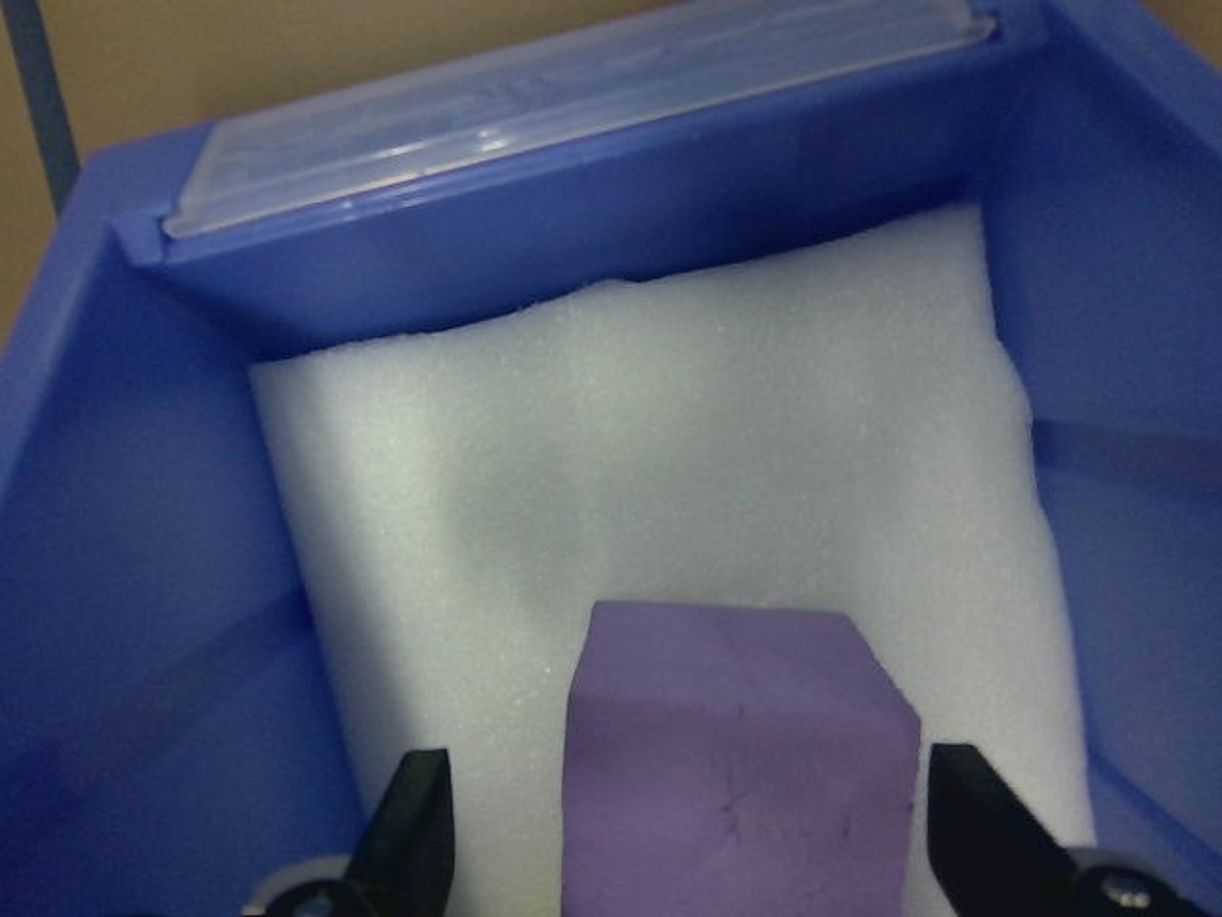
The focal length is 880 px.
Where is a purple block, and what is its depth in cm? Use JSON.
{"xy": [745, 765], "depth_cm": 14.8}
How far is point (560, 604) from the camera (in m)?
0.209
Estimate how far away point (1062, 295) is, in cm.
17.2
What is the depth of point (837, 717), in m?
0.146
